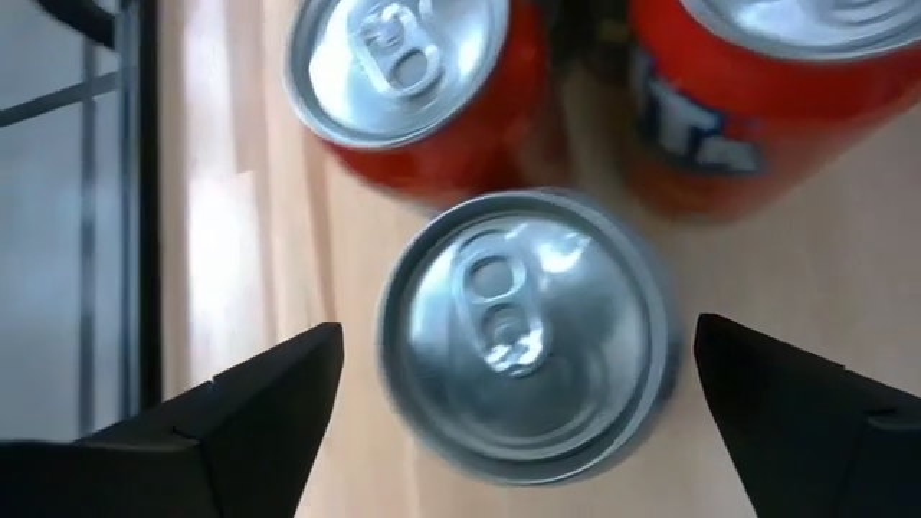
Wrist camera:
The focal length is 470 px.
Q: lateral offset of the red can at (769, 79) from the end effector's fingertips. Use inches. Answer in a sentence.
Measured left/right from the fingertips, the red can at (769, 79) sits 1.8 inches right.

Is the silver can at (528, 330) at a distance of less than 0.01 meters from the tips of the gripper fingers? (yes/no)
No

